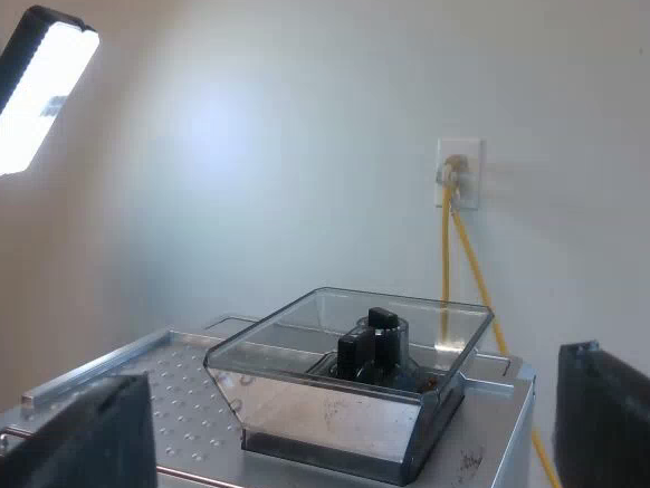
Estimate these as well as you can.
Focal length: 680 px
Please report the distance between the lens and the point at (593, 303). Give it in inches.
45in.

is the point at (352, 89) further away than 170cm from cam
No.

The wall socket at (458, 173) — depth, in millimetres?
1203mm.

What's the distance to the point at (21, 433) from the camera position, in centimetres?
40cm.

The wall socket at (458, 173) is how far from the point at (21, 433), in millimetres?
932mm.

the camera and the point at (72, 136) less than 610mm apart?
No.

